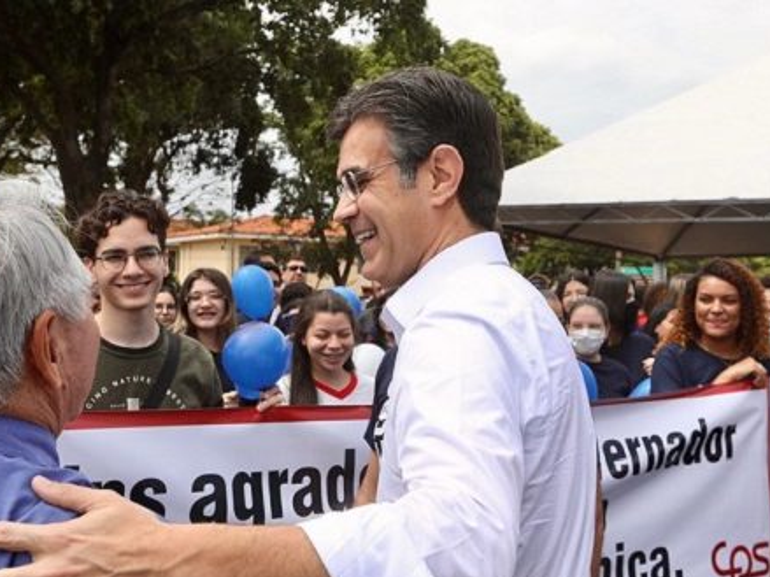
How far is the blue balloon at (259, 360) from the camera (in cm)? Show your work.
Edge pixels: (255, 321), (255, 400)
Real span ≈ 30.2 cm
Span in pixels = 400 - 321 = 79 px
Focal length ≈ 1120 px
Distance = focal length · real span / span in pixels = 1120 · 30.2 / 79 = 428.2 cm
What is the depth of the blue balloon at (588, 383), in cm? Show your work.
Edge pixels: (581, 360), (592, 402)
Real span ≈ 19.7 cm
Span in pixels = √((592 - 581)² + (402 - 360)²) = 43 px
Distance = focal length · real span / span in pixels = 1120 · 19.7 / 43 = 513.1 cm
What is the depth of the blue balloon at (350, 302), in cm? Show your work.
Edge pixels: (334, 286), (360, 315)
Real span ≈ 27.6 cm
Span in pixels = √((360 - 334)² + (315 - 286)²) = 39 px
Distance = focal length · real span / span in pixels = 1120 · 27.6 / 39 = 792.6 cm
